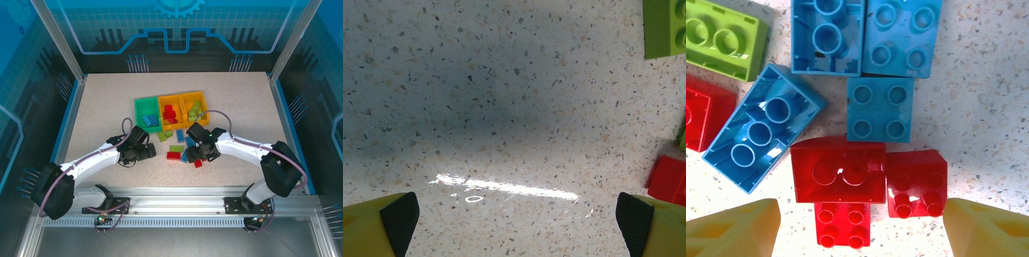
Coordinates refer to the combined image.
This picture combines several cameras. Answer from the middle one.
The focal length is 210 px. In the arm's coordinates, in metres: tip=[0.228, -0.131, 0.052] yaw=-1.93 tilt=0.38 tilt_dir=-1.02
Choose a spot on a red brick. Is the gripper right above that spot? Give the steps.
Red brick: pixel (670, 179)
Spot straight below the gripper: (502, 169)
Offset right in the picture ≈ 0.115 m
Offset up in the picture ≈ -0.010 m
Picture right, in the arm's axes = (cos(yaw), sin(yaw)) = (cos(-1.93), sin(-1.93)) = (-0.352, -0.936)
Picture up, in the arm's axes = (-sin(yaw), cos(yaw)) = (0.936, -0.352)
Move = offset right × picture right + offset up × picture up = 0.115 × (-0.352, -0.936) + (-0.010) × (0.936, -0.352) = (-0.050, -0.104) m
Goal = tip + move = (0.228, -0.131) + (-0.050, -0.104) = (0.178, -0.235) m
Distance to move = √((-0.050)² + (-0.104)²) = 0.115 m
Lined up (within 0.02 m)? 0.115 ≥ 0.02, so no
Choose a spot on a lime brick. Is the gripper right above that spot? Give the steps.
Lime brick: pixel (664, 27)
Spot straight below the gripper: (502, 169)
Offset right in the picture ≈ 0.095 m
Offset up in the picture ≈ 0.087 m
Picture right, in the arm's axes = (cos(yaw), sin(yaw)) = (cos(-1.93), sin(-1.93)) = (-0.352, -0.936)
Picture up, in the arm's axes = (-sin(yaw), cos(yaw)) = (0.936, -0.352)
Move = offset right × picture right + offset up × picture up = 0.095 × (-0.352, -0.936) + 0.087 × (0.936, -0.352) = (0.048, -0.120) m
Goal = tip + move = (0.228, -0.131) + (0.048, -0.120) = (0.276, -0.251) m
Distance to move = √(0.048² + (-0.120)²) = 0.129 m
Lined up (within 0.02 m)? 0.129 ≥ 0.02, so no
